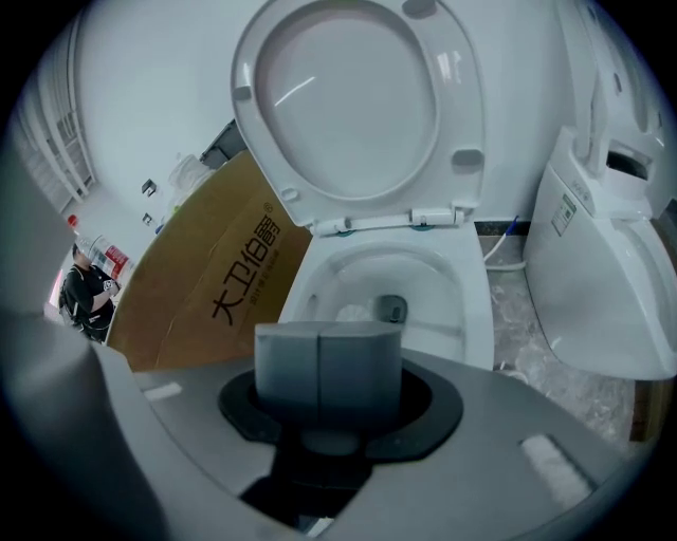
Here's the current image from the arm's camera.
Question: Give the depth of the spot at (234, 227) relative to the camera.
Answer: 0.376 m

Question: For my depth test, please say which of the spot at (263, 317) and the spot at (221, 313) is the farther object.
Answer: the spot at (263, 317)

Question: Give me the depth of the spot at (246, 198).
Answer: 0.403 m

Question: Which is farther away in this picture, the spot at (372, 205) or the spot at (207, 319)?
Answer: the spot at (207, 319)

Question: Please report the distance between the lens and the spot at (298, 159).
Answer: 0.233 m

